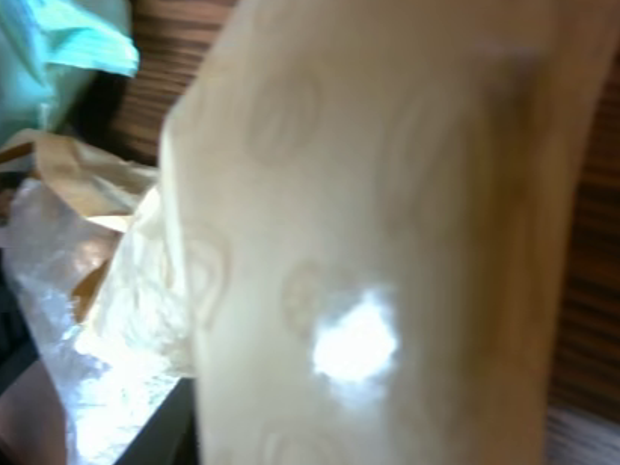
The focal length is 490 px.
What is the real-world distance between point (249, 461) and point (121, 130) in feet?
0.35

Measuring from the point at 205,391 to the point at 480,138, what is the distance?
4.8cm

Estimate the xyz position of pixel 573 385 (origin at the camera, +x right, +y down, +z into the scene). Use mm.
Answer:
(46, 27, 89)

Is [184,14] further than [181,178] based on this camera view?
Yes

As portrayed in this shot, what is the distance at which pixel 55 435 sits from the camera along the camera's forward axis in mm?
257

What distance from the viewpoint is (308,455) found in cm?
6.2

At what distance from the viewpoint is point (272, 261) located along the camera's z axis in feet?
0.20

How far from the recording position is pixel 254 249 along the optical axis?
62 millimetres

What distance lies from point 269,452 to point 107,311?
6.1cm

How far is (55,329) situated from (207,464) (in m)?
0.07

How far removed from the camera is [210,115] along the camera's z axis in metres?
0.07

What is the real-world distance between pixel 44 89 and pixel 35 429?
234 millimetres

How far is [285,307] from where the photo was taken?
0.06 metres

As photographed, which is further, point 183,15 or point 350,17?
point 183,15

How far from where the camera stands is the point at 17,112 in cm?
12.4

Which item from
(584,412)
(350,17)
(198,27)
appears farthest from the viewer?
(198,27)

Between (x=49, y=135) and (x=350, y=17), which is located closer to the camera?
(x=350, y=17)

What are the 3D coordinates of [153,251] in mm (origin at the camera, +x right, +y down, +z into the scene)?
(-33, 4, 100)

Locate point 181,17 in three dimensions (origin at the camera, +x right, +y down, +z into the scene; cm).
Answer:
(-3.0, -5.1, 11.2)

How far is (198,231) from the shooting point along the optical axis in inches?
2.55

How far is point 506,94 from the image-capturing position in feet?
0.19

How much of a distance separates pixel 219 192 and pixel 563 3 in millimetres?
54

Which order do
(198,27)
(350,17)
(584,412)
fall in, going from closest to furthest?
(350,17), (584,412), (198,27)
